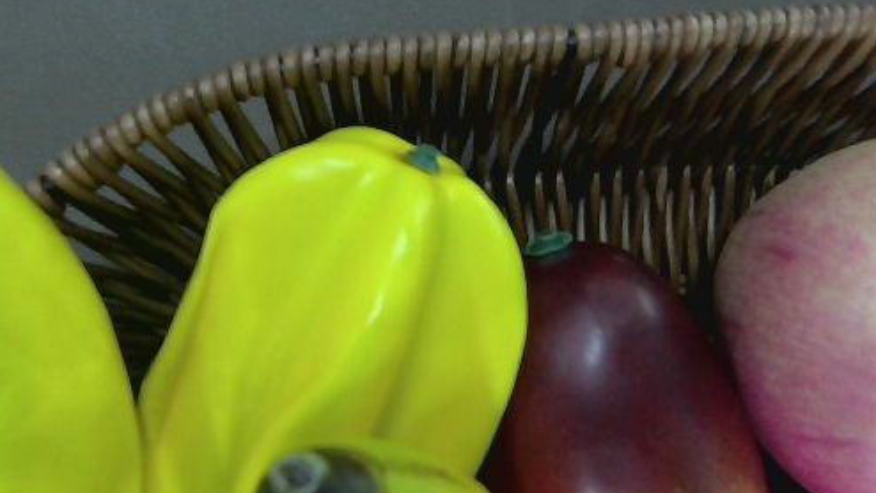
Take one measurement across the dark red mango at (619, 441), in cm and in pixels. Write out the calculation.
True span: about 5.3 cm
Endpoints: (495, 441), (754, 441)
Span in the image = 754 - 495 = 259 px
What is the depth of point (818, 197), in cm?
16.2
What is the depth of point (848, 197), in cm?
15.7
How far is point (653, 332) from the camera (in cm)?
16.1
